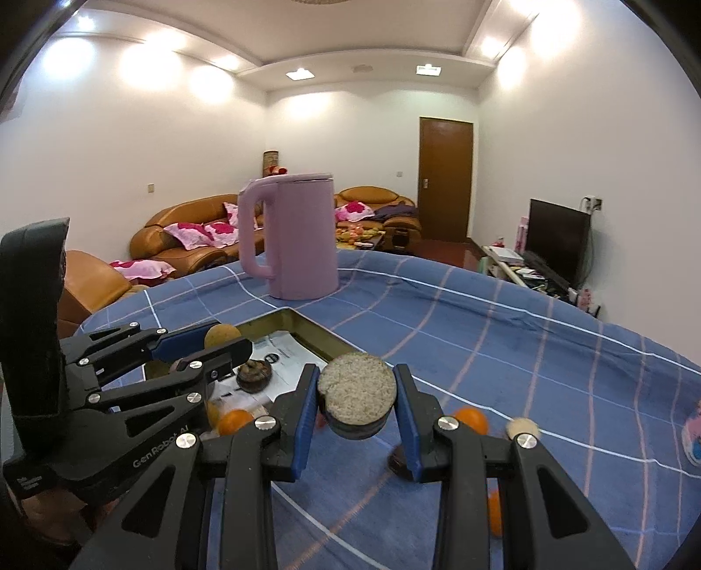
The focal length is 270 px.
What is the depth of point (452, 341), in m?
0.35
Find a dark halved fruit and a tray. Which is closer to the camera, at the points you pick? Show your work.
Dark halved fruit: at (356, 397), depth: about 10.3 cm
Tray: at (316, 336), depth: about 31.4 cm
Comparison: 10.3 < 31.4
Closer: dark halved fruit
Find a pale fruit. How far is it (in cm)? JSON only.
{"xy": [521, 428], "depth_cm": 17.8}
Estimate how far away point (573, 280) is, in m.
1.16
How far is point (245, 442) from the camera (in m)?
0.07
